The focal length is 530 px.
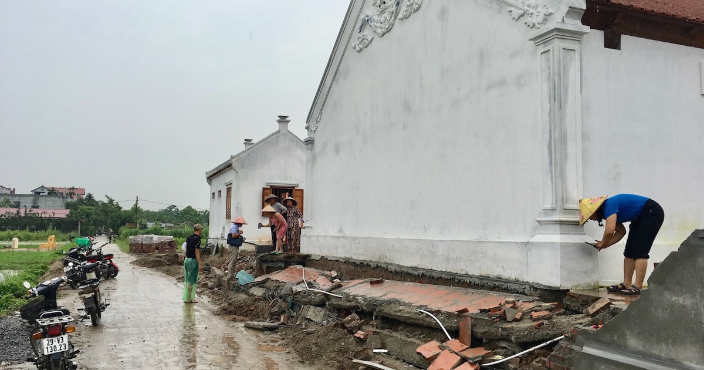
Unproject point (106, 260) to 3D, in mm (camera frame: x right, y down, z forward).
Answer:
(-7684, 2359, 16734)

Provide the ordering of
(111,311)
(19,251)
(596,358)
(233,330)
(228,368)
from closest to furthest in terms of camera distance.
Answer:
(596,358)
(228,368)
(233,330)
(111,311)
(19,251)

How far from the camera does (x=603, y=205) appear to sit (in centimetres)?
626

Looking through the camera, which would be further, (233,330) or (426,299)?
(233,330)

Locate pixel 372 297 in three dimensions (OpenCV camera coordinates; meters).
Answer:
(0.35, 1.87, 8.91)

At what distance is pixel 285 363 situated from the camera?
8141 millimetres

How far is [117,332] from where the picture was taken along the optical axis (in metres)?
10.1

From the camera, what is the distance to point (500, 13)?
7785 mm

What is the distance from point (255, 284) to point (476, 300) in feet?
26.6

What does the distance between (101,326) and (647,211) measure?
9.85m

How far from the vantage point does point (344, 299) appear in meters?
9.48

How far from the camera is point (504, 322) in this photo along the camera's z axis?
19.6 feet

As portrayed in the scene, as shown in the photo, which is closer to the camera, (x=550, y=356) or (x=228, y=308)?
(x=550, y=356)

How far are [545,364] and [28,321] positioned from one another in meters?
6.73

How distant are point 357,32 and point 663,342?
398 inches

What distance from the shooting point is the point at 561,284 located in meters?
6.36

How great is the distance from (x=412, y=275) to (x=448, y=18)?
14.7ft

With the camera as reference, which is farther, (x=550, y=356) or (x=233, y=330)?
(x=233, y=330)

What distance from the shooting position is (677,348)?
3.95 meters

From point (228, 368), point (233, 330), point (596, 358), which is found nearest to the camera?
point (596, 358)

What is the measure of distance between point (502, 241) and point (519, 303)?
4.02ft

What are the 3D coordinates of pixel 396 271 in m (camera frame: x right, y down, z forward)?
(0.85, 1.63, 10.09)

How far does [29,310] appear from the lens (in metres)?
7.33
